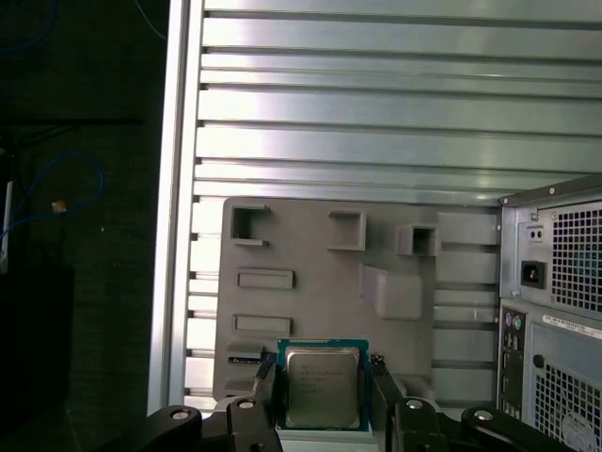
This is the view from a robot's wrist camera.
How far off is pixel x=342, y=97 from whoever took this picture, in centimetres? 38.9 cm.
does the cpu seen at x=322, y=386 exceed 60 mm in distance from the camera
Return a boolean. True
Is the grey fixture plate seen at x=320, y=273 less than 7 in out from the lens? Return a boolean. False
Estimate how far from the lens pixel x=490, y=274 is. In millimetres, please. Maybe 378 mm.
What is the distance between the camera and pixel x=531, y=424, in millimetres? Depth: 309 mm.
